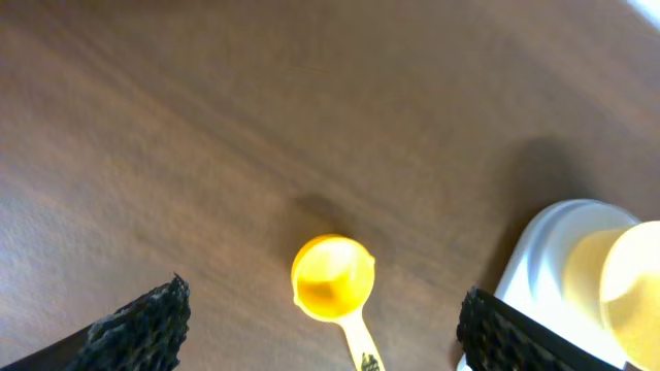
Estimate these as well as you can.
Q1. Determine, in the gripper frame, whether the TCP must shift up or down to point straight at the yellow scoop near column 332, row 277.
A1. In the tool frame, the vertical direction toward the yellow scoop near column 332, row 277 is down.

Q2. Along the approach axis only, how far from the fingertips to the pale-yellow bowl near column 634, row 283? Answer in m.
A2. The pale-yellow bowl near column 634, row 283 lies ahead of the gripper tips, along the gripper axis, by 0.169m.

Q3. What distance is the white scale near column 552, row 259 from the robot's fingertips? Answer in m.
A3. The white scale near column 552, row 259 is located 0.290m from the end effector's fingertips.

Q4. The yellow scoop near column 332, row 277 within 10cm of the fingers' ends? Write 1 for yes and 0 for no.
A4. 0

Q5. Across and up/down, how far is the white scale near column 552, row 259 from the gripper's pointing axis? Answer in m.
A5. The alignment correction needed for the white scale near column 552, row 259 in the gripper's own frame is 0.201m right and 0.119m down.

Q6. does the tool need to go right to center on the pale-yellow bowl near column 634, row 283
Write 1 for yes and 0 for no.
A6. 1

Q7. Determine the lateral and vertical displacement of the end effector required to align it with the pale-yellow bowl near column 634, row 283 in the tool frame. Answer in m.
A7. In gripper coordinates, pointing the fingers straight at the pale-yellow bowl near column 634, row 283 calls for a shift of 0.286m right and 0.147m down.

